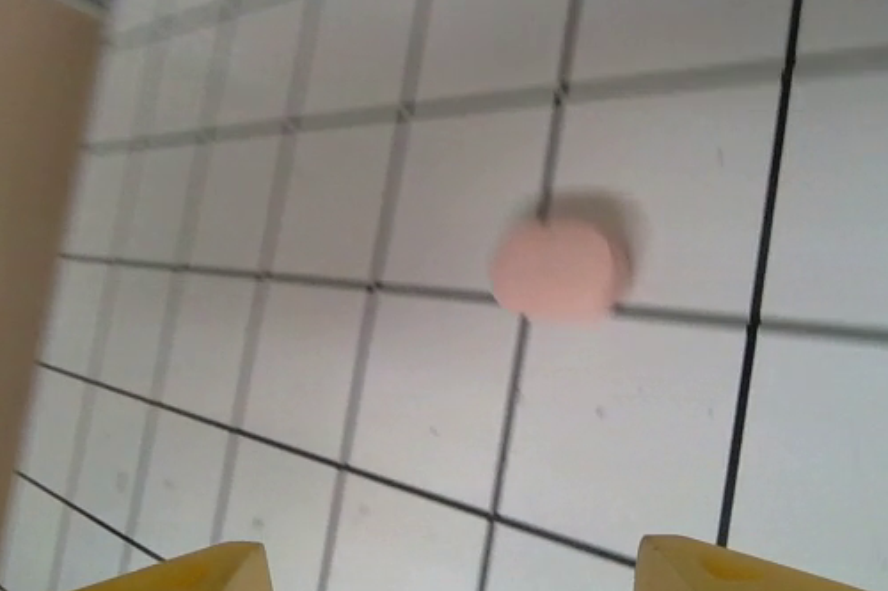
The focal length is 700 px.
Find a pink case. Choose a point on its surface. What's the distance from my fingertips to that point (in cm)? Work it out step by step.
Where the fingertips would meet: at (451, 574), depth ~ 9.3 cm
Pink case: at (560, 267), depth ~ 29.4 cm
Forward = object depth - fingertip depth = 29.4 - 9.3 = 20.1 cm
Right of the fingertips ~ 5.0 cm
Down from the fingertips ~ -5.5 cm
Straight-line distance = sqrt(forward**2 + right**2 + down**2) = sqrt(20.1**2 + 5.0**2 + (-5.5)**2) = 21.4 cm
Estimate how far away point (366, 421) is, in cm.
37.6
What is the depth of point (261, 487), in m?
0.422
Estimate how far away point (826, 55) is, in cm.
26.0
